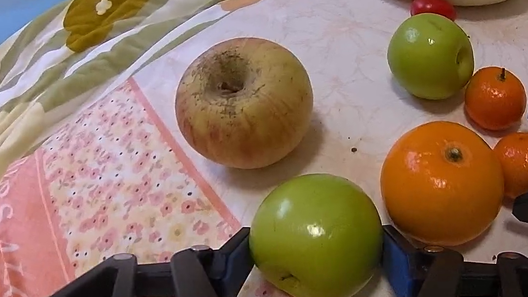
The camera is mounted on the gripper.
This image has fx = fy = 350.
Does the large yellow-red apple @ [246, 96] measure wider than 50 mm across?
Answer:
Yes.
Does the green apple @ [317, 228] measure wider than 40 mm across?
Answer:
Yes.
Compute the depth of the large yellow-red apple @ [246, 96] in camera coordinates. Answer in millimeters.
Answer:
161 mm.
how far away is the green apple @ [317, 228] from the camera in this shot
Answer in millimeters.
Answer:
124 mm.
